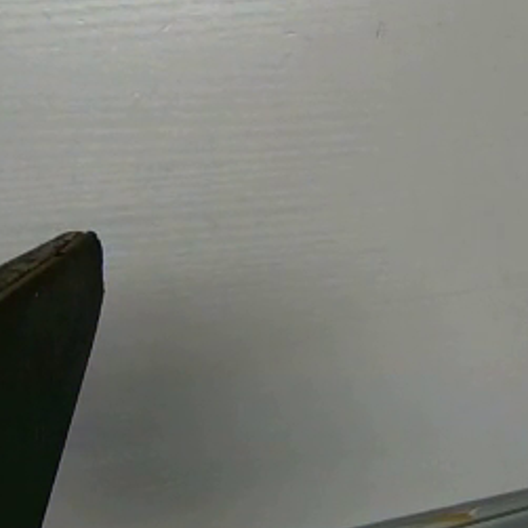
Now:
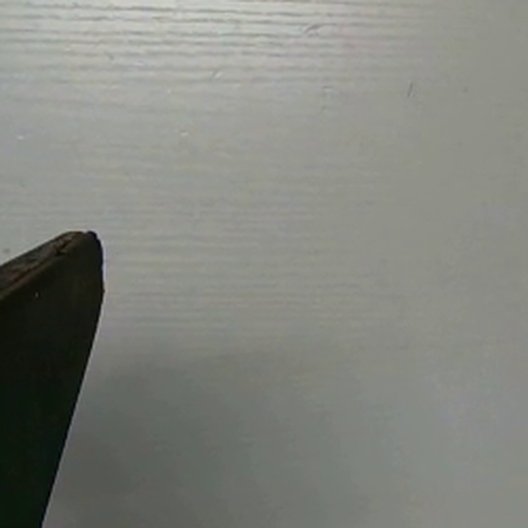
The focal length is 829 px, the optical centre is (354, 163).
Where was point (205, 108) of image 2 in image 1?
[156, 65]
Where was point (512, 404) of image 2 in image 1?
[504, 350]
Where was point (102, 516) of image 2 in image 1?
[85, 495]
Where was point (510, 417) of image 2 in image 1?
[503, 363]
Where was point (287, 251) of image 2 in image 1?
[257, 211]
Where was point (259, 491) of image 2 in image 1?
[247, 457]
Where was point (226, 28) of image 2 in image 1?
out of view
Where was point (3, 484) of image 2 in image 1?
on the gripper
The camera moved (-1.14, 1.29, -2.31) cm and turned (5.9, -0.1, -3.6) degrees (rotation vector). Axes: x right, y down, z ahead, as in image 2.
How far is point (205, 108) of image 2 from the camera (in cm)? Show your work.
Same point in image 1: (156, 65)
Lens distortion: small
With the camera's turn undone = (156, 65) rotated by (-5.9, 0.1, 3.6) degrees = (163, 139)
Shift in x = 163 - 205 = -42 px
Pixels from centre = 163 - 354 = -191 px
Depth = (focal length * move right - pixels from centre * move ahead) / shift = (829 * (-1.14) - (-191) * (-2.31)) / (-42) = (-945.06 - 441.21) / (-42) = -1386.27 / (-42) = 33.0 cm
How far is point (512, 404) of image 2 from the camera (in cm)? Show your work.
Same point in image 1: (504, 350)
Lens distortion: small
With the camera's turn undone = (504, 350) rotated by (-5.9, 0.1, 3.6) degrees = (495, 452)
Shift in y = 452 - 404 = 48 px
Pixels from centre = 452 - 163 = 289 px
Depth = (focal length * move down - pixels from centre * move ahead) / shift = (829 * 1.29 - 289 * (-2.31)) / 48 = (1069.41 - (-667.59)) / 48 = 1737 / 48 = 36.2 cm
